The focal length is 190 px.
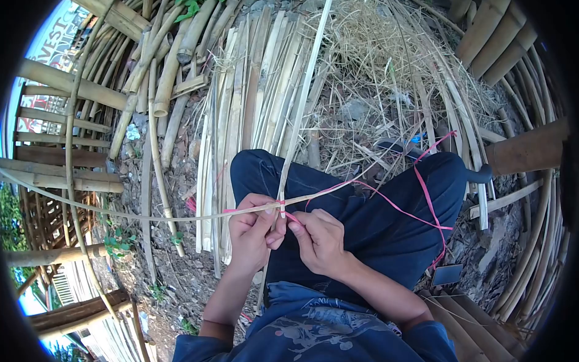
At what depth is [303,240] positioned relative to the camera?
0.263m

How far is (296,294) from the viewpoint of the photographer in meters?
0.349

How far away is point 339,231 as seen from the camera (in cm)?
26.7

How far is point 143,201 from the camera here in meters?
0.780

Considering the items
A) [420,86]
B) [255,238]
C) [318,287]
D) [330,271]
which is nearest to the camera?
[255,238]

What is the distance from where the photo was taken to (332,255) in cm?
24.8

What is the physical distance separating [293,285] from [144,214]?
88.5 centimetres

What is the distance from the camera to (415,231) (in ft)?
0.986

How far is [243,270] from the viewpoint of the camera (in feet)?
0.812

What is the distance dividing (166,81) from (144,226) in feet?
2.460

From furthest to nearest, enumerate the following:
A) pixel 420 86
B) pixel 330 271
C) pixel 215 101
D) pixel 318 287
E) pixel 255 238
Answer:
pixel 215 101, pixel 420 86, pixel 318 287, pixel 330 271, pixel 255 238

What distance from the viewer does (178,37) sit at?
1.944 feet

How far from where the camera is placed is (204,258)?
2.328 feet

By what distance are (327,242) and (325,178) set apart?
272 millimetres

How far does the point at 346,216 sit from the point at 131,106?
1.161 metres

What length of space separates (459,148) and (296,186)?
1.664 feet

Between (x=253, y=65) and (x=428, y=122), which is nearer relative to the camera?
(x=428, y=122)

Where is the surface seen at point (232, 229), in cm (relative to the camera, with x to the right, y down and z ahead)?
(-7.9, 6.8, 25.1)

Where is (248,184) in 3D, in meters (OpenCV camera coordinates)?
(-0.103, 0.010, 0.464)

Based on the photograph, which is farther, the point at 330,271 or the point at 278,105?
the point at 278,105

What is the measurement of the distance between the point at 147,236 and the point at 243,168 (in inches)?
30.36

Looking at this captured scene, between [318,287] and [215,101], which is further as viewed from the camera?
[215,101]

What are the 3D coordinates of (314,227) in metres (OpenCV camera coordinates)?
(0.033, 0.062, 0.249)
